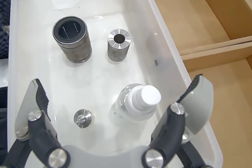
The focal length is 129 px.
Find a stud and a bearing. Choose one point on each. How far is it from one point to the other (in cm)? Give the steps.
Stud: at (82, 117), depth ≈ 17.5 cm
Bearing: at (72, 42), depth ≈ 18.4 cm
Gap in the image plane ≈ 10.6 cm
Depth gap = 18.4 − 17.5 = 0.9 cm
Distance = √(gap in the image plane² + depth gap²) = √(10.6² + 0.9²) = 10.6 cm
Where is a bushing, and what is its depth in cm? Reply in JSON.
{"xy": [118, 45], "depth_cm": 20.5}
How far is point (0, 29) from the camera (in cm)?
43.0
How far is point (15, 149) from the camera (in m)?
0.075
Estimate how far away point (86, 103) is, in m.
0.225
